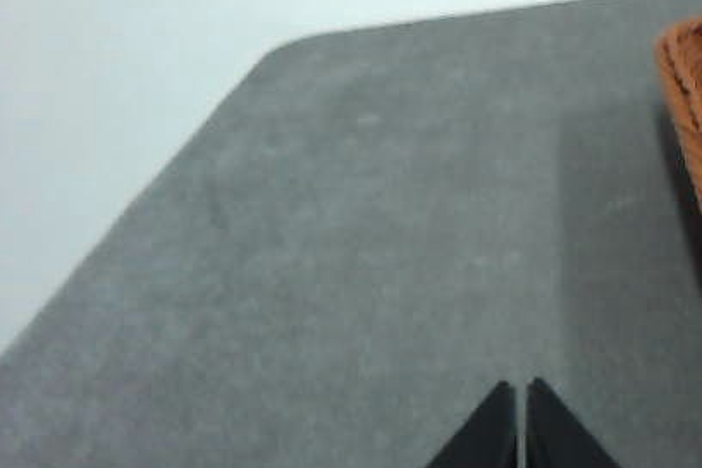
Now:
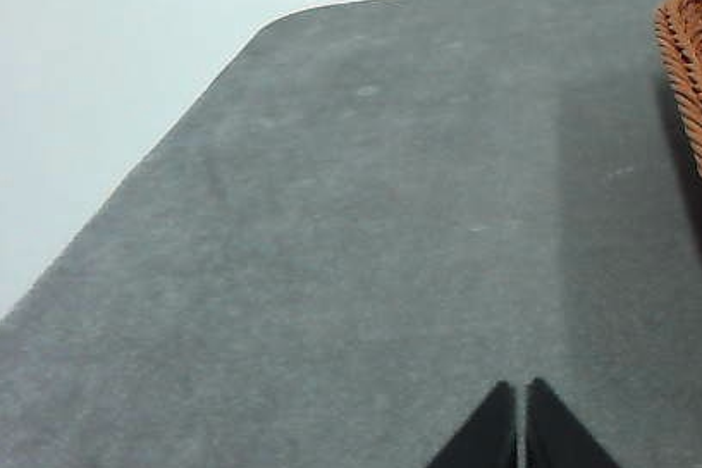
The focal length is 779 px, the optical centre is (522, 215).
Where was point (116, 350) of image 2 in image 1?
[116, 385]
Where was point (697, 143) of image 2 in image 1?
[697, 178]
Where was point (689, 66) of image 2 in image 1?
[688, 98]
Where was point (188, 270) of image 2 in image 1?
[189, 303]
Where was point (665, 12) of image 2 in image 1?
[664, 44]
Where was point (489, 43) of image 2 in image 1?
[490, 71]
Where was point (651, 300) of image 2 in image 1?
[652, 335]
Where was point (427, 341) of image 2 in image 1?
[427, 377]
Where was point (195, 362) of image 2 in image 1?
[195, 397]
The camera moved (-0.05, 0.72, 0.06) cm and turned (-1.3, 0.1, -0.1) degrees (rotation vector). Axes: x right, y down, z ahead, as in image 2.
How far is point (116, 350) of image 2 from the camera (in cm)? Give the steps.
In image 1: (116, 385)
Lens distortion: small
With the camera's turn undone = (116, 385) rotated by (1.3, -0.1, 0.1) degrees = (116, 366)
Parallax in y = 366 - 350 = 16 px
Pixels from centre = 366 - 215 = 151 px
Depth = (focal length × move down - pixels from centre × move ahead) / parallax = (779 × 0.72 - 151 × 0.06) / 16 = (560.88 - 9.06) / 16 = 551.82 / 16 = 34.5 cm
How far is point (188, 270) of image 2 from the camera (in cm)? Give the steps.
In image 1: (189, 303)
Lens distortion: small
With the camera's turn undone = (189, 303) rotated by (1.3, -0.1, 0.1) degrees = (188, 285)
Parallax in y = 285 - 270 = 15 px
Pixels from centre = 285 - 215 = 70 px
Depth = (focal length × move down - pixels from centre × move ahead) / parallax = (779 × 0.72 - 70 × 0.06) / 15 = (560.88 - 4.2) / 15 = 556.68 / 15 = 37.1 cm
